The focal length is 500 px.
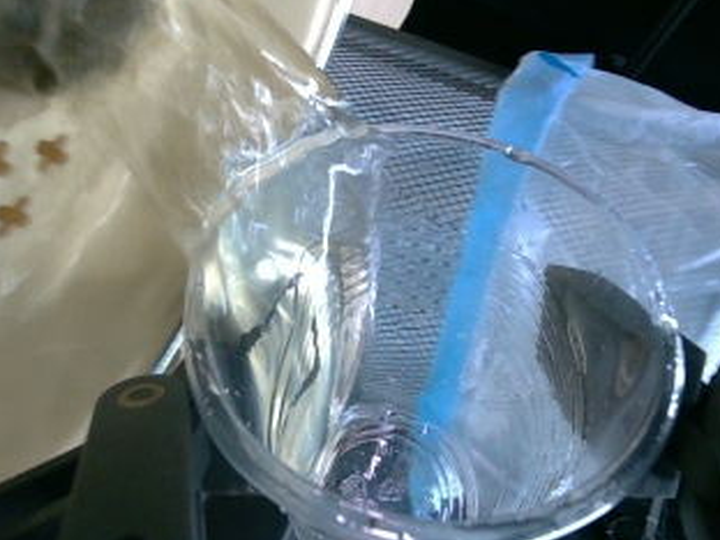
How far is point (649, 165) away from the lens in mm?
196

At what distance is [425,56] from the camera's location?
23.3 centimetres

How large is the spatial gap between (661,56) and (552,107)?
4.015 ft

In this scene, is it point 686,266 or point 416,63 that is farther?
point 416,63

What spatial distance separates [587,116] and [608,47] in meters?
1.280

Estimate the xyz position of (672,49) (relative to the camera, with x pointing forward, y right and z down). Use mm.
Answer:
(1131, 725, -511)

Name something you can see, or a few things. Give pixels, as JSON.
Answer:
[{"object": "clear plastic cup", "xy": [428, 338]}]

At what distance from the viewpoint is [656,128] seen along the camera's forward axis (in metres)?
0.208

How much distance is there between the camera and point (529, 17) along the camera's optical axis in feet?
4.445

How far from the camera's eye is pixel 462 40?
4.965 ft

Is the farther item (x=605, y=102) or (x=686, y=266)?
(x=605, y=102)

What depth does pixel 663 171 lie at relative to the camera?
0.636 feet

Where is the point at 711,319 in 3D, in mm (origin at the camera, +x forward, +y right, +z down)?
(170, 122, 17)

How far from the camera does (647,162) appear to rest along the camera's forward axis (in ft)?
0.646

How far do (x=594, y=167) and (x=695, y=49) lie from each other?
1.216 metres

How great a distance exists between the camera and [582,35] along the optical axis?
128.7 cm

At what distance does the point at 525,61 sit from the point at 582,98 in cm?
3.3
